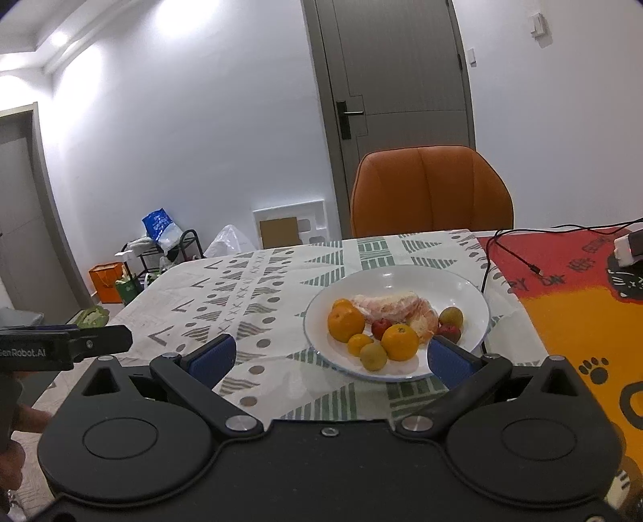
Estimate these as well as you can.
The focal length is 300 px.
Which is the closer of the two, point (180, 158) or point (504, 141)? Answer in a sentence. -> Of point (180, 158) and point (504, 141), the one in front from the camera's view is point (504, 141).
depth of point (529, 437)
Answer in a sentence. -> The scene depth at point (529, 437) is 0.04 m.
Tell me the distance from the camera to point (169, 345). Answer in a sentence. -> The camera's distance to point (169, 345) comes out to 0.37 m.
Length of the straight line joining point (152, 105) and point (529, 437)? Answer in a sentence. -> Point (152, 105) and point (529, 437) sit about 2.27 m from each other.
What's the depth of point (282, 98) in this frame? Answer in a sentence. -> The camera sees point (282, 98) at a depth of 1.54 m.
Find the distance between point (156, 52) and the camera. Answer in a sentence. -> In this image, the depth of point (156, 52) is roughly 1.39 m.
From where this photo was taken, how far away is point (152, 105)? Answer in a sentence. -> The picture puts point (152, 105) at a depth of 1.56 m.
